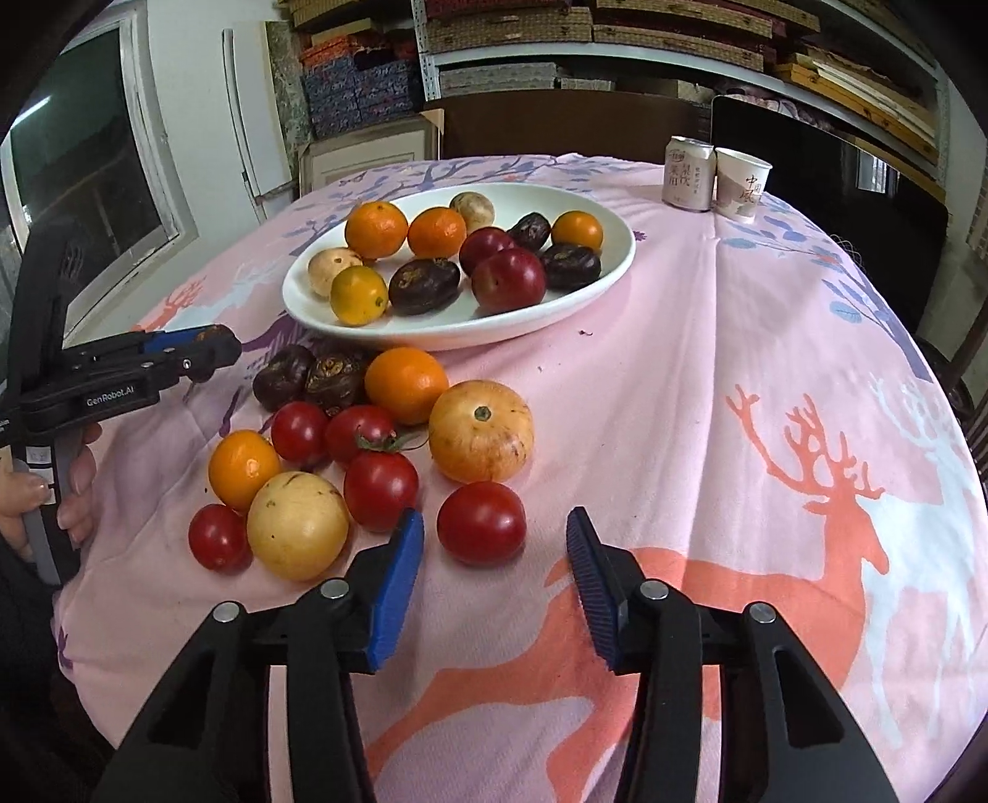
I'm about to grab the red tomato. How wide is it?
about 1.2 in

Which is the more distant of the can and the red tomato?
the can

Distance between the paper cup seen at (743, 183) and the large yellow-orange fruit seen at (480, 430) please
about 17.0 in

I want the one farther from the camera, the paper cup or the large yellow-orange fruit.
the paper cup

